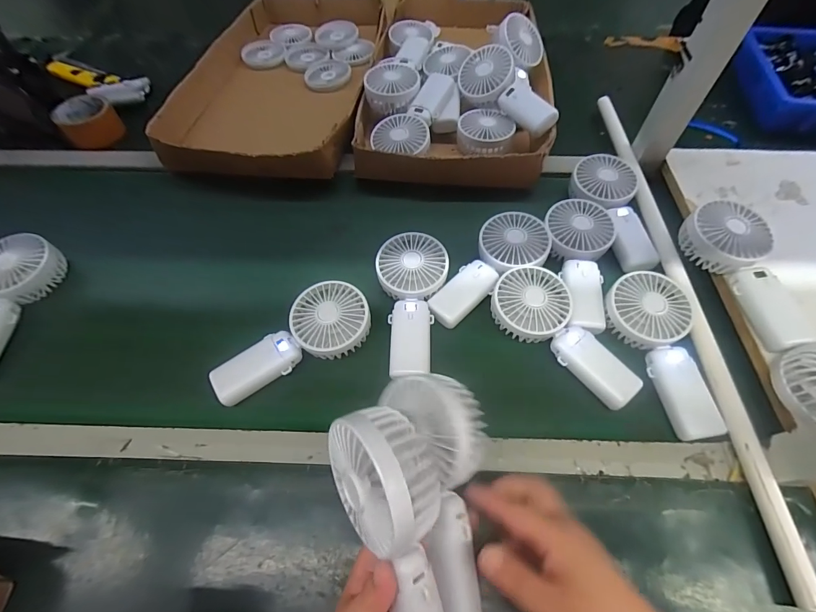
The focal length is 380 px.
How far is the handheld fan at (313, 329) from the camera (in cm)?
43.4
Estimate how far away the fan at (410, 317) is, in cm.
46.1
